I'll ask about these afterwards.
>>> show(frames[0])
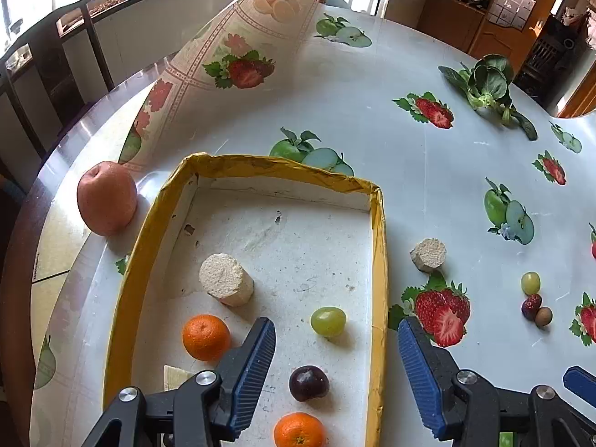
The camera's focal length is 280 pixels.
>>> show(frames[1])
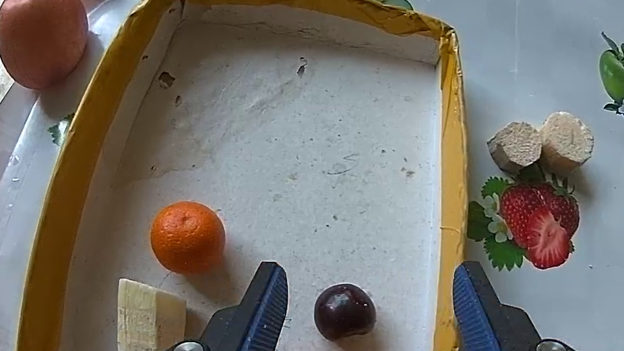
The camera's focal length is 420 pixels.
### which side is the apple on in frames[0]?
Left.

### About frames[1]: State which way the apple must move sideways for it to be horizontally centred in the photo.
Right.

